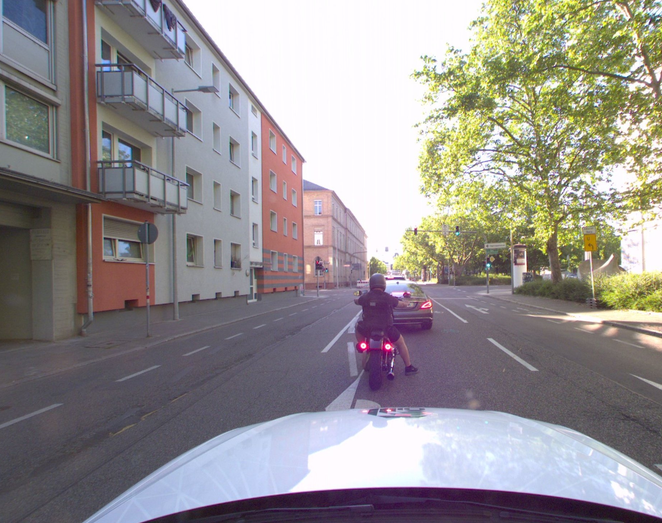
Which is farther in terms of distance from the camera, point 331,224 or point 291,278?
point 331,224

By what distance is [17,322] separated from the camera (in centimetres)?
1060

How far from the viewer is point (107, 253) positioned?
40.0 feet

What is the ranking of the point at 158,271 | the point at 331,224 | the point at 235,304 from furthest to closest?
1. the point at 331,224
2. the point at 235,304
3. the point at 158,271

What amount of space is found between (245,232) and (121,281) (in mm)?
9312

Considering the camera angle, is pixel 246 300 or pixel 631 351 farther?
pixel 246 300

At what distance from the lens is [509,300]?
19.8m

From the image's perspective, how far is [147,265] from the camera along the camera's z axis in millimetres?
13259

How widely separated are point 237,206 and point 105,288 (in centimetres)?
985

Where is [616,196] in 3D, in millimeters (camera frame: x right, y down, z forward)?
(15569, -3568, 16789)

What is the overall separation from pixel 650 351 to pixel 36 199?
14295 millimetres

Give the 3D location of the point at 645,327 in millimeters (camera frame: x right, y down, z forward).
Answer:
(8755, 1794, 8282)

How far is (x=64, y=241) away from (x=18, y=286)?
5.26 feet

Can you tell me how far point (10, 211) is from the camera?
9986mm

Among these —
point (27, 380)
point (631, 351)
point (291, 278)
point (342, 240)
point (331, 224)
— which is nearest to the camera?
point (631, 351)

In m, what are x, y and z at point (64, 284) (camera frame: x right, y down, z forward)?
(-6.79, 0.63, 10.53)

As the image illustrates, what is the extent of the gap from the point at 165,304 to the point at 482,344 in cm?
1185

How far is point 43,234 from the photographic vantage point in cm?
1036

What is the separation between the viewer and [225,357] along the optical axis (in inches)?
299

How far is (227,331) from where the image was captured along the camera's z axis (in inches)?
453

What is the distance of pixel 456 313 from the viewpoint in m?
13.4

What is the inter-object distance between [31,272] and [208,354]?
5888 millimetres

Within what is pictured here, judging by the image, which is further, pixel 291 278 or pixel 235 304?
pixel 291 278
